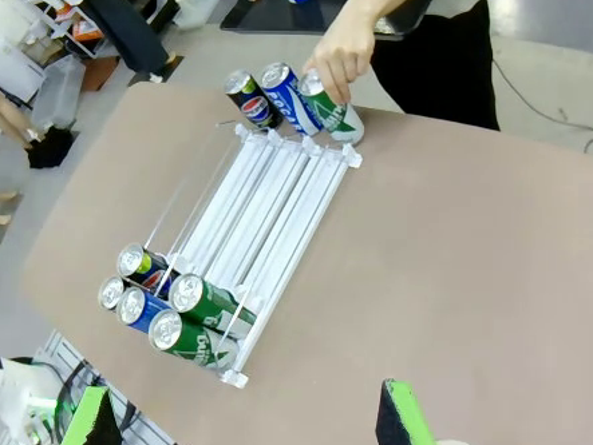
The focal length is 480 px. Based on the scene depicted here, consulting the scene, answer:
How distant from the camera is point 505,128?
1.640 m

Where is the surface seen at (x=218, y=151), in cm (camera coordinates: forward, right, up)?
(87.9, -14.1, 13.1)

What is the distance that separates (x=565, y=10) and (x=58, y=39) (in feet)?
11.589

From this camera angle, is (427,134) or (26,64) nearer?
(427,134)

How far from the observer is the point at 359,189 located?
702mm

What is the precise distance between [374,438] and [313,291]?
21.7cm

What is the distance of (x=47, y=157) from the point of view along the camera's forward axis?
2.749 meters

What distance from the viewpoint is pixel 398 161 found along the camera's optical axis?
0.693 m

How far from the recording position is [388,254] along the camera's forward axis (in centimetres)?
63.7

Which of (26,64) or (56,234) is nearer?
(56,234)

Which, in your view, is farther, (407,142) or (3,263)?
(3,263)

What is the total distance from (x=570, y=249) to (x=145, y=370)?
64.6 cm

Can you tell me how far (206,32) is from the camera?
8.993 feet

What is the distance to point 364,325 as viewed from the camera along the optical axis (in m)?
0.606

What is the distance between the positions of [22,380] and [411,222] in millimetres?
866

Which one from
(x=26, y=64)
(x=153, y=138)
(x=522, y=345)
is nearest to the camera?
(x=522, y=345)

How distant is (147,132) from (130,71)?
2150 mm

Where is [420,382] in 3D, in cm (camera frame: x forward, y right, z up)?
(54.1, 14.9, -18.7)

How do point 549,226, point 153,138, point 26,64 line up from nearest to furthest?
point 549,226, point 153,138, point 26,64

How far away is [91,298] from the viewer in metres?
0.870

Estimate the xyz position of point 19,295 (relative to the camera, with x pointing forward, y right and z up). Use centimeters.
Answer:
(243.8, -157.0, -41.2)

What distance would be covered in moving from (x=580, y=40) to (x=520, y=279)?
1607 millimetres

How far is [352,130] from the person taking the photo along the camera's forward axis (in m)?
0.710
